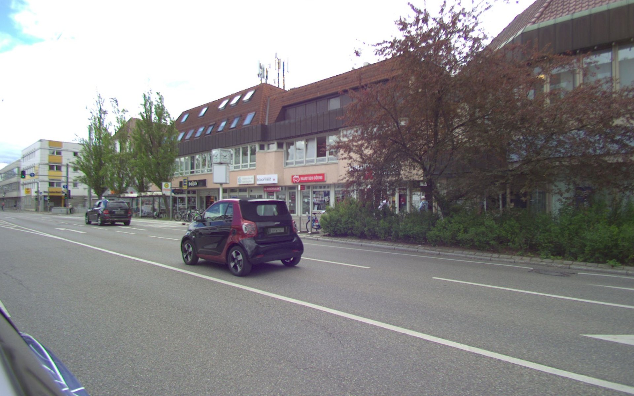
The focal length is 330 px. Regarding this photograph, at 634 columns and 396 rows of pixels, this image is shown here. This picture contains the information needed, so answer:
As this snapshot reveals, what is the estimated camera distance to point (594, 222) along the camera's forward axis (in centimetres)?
807

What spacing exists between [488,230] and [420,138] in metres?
4.28

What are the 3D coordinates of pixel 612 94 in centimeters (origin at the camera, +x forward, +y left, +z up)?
(795, -726, 240)

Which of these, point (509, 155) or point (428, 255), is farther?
point (509, 155)

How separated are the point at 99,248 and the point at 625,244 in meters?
14.7

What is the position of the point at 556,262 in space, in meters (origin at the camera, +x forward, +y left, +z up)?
(8.01, -5.94, -1.54)

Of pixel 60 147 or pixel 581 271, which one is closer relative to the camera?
pixel 581 271

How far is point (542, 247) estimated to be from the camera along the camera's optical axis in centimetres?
998

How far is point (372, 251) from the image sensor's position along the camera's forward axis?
1043 cm

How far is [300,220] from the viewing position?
593 cm

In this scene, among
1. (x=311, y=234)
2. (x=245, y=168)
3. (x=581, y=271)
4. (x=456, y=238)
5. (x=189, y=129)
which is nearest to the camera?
(x=311, y=234)

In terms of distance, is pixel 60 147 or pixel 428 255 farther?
pixel 60 147

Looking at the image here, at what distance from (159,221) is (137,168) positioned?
1228 centimetres

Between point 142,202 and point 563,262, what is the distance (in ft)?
122

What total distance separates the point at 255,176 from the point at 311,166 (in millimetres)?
6095

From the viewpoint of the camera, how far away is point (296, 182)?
28.5 metres

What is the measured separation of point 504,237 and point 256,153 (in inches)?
1130

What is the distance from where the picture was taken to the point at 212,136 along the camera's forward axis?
3486cm

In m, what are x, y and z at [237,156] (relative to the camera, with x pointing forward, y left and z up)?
(33.60, 7.61, 3.97)

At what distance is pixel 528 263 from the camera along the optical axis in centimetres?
824

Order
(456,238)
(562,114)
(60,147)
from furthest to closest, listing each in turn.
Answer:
1. (60,147)
2. (456,238)
3. (562,114)

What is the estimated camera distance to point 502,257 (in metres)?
8.91

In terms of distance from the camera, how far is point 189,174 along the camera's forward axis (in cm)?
3898
